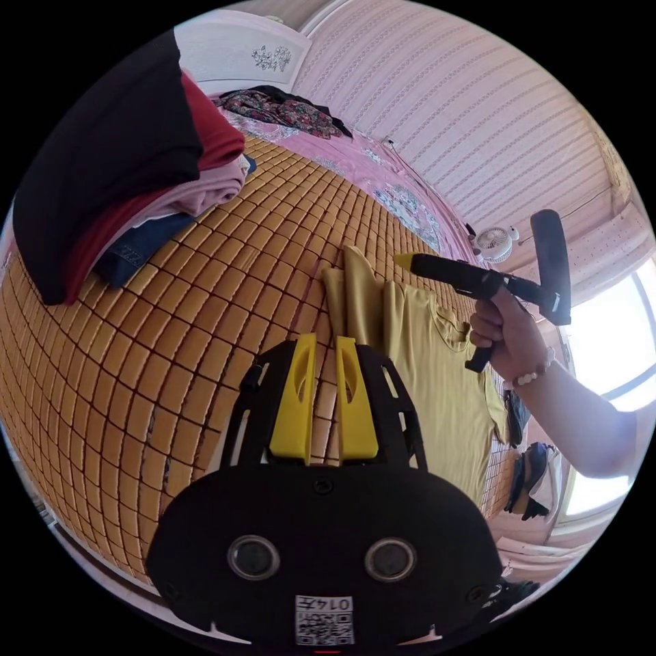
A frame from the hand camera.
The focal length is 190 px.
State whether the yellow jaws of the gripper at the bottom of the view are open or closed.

Slightly open

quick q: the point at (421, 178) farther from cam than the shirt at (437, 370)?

yes

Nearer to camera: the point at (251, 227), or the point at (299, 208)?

the point at (251, 227)

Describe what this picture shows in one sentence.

A fisheye view from a black gripper with yellow jaws shows a bed with a brown tiled mat and clothes on it, while a person's hand holds another gripper near a yellow garment.

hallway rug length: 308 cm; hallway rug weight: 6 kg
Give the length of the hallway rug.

The hallway rug is 308 cm long.

